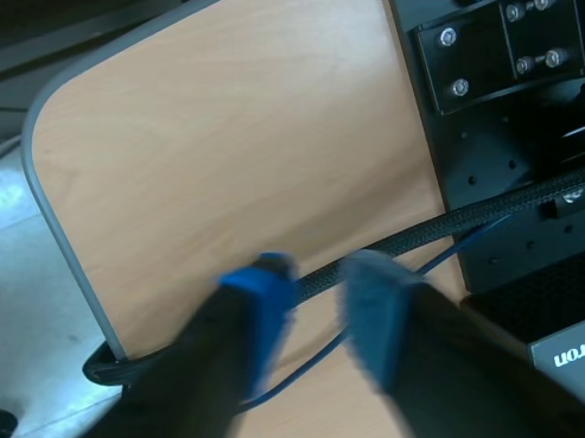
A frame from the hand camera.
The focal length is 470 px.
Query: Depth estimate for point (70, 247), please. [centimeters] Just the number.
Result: 28.5
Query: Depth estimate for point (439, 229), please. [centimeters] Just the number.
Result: 28.5
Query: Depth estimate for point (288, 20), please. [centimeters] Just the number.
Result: 28.6
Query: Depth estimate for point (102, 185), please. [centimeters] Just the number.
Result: 28.2
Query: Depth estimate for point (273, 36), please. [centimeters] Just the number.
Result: 28.6
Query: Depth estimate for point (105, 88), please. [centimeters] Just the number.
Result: 27.4
